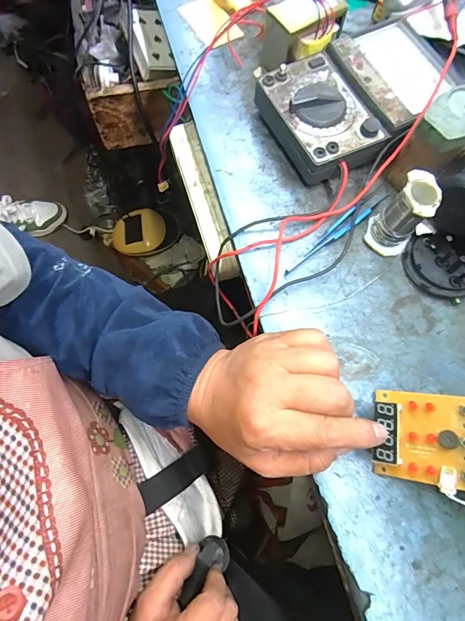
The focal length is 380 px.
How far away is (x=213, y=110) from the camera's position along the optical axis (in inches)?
15.02

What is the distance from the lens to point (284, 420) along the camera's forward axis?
0.24 meters

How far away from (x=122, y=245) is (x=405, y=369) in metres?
0.90

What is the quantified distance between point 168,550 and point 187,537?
2.2cm

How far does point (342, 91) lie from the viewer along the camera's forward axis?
0.34m

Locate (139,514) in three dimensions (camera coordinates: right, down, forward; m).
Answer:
(-0.085, 0.187, 0.349)

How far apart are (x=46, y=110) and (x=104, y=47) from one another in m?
1.02

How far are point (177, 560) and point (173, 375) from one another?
212 mm

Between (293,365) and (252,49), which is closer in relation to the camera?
(293,365)

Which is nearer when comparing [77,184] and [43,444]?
[43,444]

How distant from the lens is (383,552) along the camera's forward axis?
26.6 centimetres

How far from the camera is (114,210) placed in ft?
3.79

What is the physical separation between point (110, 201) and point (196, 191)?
89.9 cm

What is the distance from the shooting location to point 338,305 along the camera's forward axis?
1.052 ft

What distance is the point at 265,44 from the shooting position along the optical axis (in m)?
0.38

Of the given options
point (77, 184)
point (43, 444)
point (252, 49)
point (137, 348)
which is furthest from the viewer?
point (77, 184)

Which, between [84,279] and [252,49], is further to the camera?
[252,49]

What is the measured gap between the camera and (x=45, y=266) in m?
0.32

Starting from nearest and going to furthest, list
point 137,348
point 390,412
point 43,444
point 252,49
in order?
point 43,444, point 390,412, point 137,348, point 252,49

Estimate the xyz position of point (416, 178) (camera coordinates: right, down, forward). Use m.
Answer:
(0.139, -0.099, 0.285)

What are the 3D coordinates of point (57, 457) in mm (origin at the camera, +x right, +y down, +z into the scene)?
(-114, 96, 249)

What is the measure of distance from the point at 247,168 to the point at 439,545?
13.41 inches

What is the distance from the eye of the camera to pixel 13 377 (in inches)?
9.47
